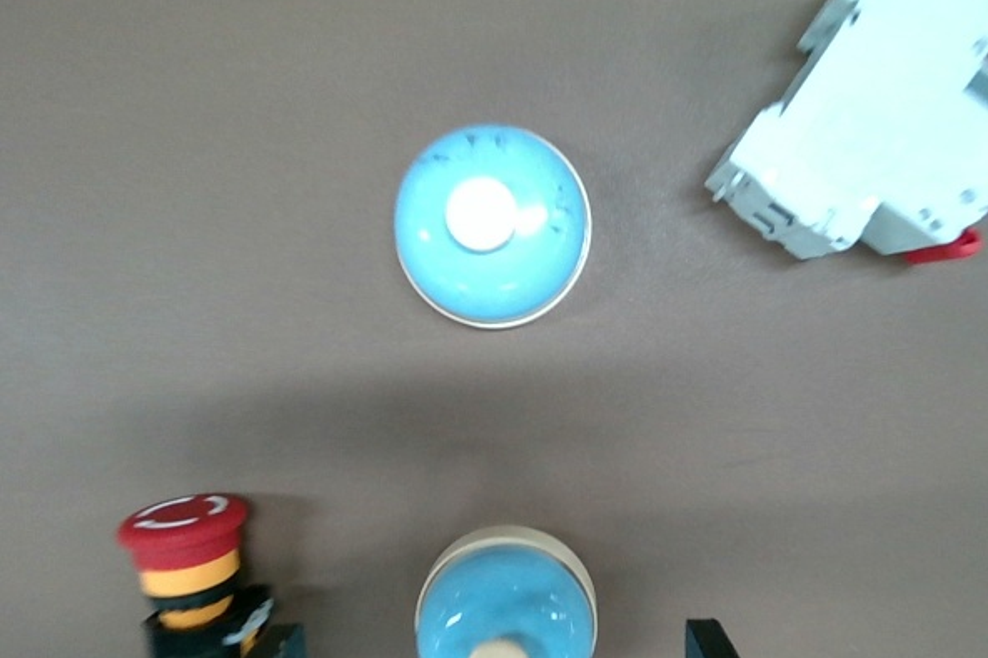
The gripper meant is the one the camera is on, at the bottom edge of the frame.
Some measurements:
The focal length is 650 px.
tip-to-white circuit breaker offset: right by 10.7 cm, up by 12.7 cm, forward by 2.5 cm
